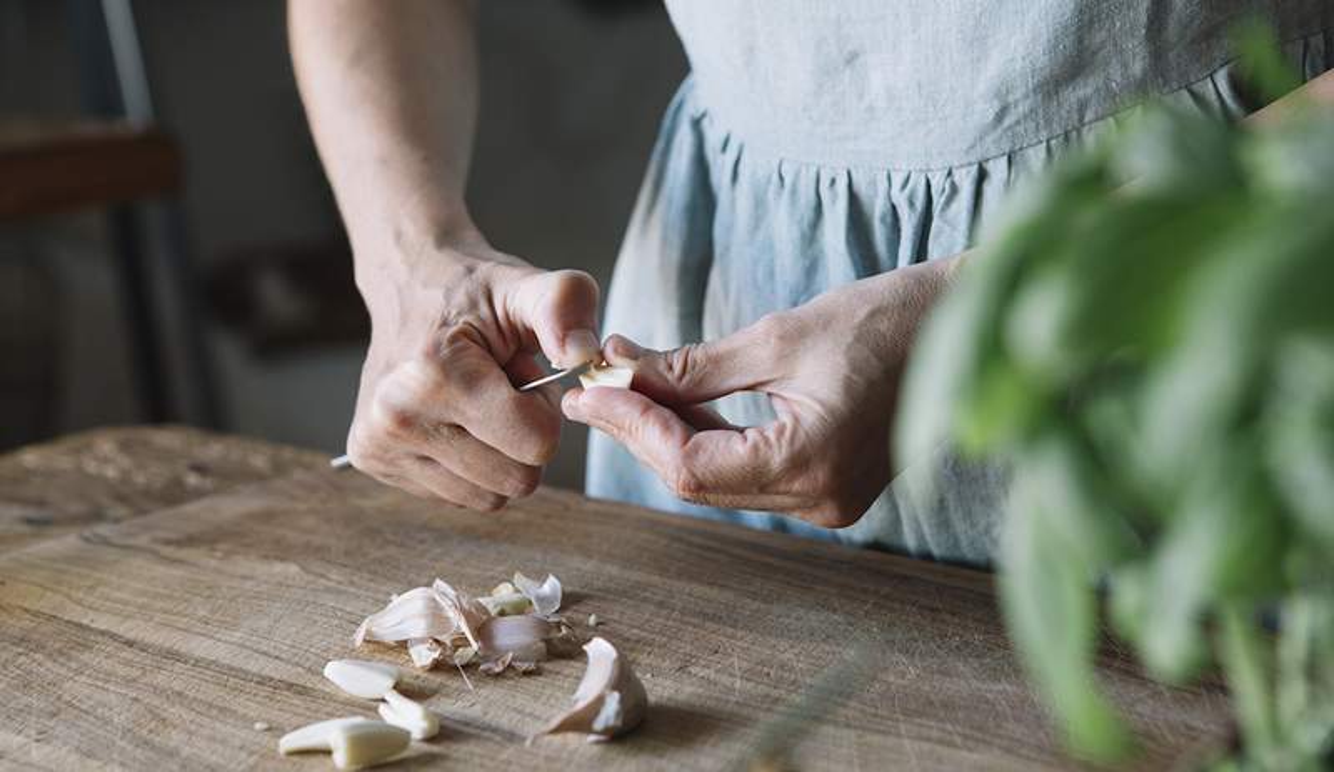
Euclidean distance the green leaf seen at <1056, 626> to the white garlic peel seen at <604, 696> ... 25.0 cm
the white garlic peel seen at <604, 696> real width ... 3.0 cm
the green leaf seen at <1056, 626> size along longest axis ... 7.3 cm
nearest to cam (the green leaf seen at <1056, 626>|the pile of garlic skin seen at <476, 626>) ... the green leaf
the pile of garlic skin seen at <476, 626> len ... 7.9 cm
